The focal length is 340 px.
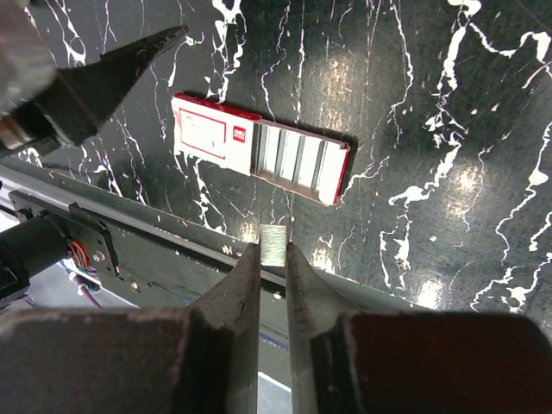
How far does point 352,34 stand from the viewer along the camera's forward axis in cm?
16.9

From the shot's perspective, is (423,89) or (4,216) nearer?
(423,89)

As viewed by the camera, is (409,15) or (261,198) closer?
(409,15)

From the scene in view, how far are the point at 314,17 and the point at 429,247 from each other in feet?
0.473

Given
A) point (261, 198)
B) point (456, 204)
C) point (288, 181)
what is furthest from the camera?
point (261, 198)

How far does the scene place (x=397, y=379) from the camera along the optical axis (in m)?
0.030

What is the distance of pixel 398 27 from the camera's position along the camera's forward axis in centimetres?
15.8

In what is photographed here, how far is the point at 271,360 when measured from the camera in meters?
0.334

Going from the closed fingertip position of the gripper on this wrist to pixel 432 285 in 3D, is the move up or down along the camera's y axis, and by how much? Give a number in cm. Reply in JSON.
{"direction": "down", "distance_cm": 2.8}

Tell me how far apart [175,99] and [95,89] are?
4.47 inches

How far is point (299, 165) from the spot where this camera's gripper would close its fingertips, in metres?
0.078

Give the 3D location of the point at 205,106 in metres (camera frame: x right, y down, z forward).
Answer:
(-0.049, -0.069, 0.224)

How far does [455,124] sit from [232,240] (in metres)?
0.201

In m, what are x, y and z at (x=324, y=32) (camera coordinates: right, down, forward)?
(0.024, -0.093, 0.175)

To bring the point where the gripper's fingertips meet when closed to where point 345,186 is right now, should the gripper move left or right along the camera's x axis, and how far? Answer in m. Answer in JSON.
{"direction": "right", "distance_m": 0.043}

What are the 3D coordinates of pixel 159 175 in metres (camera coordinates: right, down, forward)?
(-0.106, -0.031, 0.296)

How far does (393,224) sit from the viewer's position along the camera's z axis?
0.676ft

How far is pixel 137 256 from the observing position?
0.376 metres

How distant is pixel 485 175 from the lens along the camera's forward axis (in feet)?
0.553

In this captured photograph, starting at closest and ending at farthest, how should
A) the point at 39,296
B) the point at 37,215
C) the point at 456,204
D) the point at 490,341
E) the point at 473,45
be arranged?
the point at 490,341, the point at 473,45, the point at 456,204, the point at 37,215, the point at 39,296

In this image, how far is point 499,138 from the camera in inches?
6.23

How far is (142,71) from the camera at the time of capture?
15.5 cm

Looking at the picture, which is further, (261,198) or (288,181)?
(261,198)

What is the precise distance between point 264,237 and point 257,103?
0.348ft

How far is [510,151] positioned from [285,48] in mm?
127

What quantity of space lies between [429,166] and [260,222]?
13.0 cm

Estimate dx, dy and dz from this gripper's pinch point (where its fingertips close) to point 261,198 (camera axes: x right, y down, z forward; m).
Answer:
(-0.011, -0.028, 0.100)
